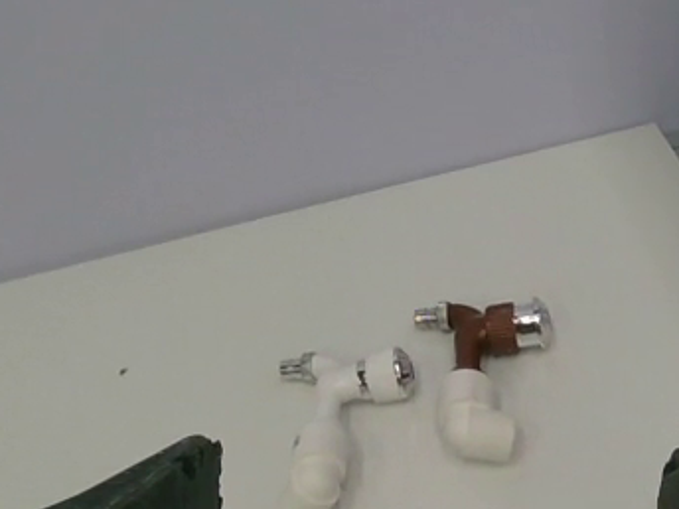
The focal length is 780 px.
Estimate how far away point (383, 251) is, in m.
0.69
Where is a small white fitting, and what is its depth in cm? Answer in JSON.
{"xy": [474, 429], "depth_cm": 49.2}
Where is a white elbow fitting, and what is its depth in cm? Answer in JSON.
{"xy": [381, 379], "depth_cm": 55.3}
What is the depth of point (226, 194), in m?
0.75
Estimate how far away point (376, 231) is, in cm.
70.9
